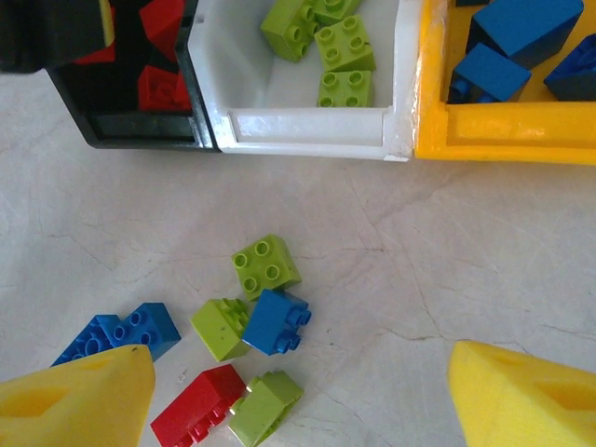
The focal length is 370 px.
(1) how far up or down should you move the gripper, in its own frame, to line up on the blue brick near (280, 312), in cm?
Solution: 5.9 down
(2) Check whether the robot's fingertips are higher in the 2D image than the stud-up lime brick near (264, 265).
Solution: no
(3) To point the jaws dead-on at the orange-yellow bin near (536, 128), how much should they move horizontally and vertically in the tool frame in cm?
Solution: 11.0 right, then 3.9 up
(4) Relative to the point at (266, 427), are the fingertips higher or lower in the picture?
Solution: higher
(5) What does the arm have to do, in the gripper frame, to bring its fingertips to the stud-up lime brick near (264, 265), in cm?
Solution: 2.0 left, then 4.8 down, then 12.0 forward
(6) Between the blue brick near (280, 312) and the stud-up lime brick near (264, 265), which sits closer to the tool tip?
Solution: blue brick
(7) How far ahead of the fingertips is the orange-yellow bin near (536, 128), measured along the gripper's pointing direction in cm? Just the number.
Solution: 10.2
